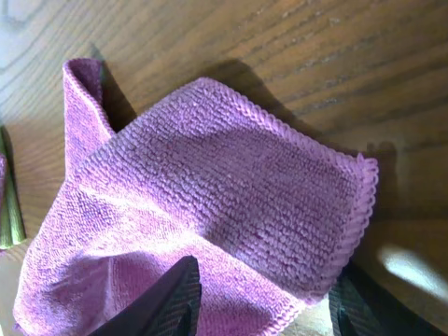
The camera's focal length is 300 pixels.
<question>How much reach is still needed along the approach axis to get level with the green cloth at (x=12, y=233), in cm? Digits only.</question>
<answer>23.0</answer>
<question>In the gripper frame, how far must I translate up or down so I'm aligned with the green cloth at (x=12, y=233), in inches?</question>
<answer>down by 6.3</answer>
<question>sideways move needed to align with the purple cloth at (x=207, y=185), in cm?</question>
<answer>left by 1.5</answer>
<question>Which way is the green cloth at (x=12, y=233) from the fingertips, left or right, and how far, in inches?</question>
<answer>left by 12.1</answer>
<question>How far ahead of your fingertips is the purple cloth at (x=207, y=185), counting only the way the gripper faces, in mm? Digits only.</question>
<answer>7</answer>
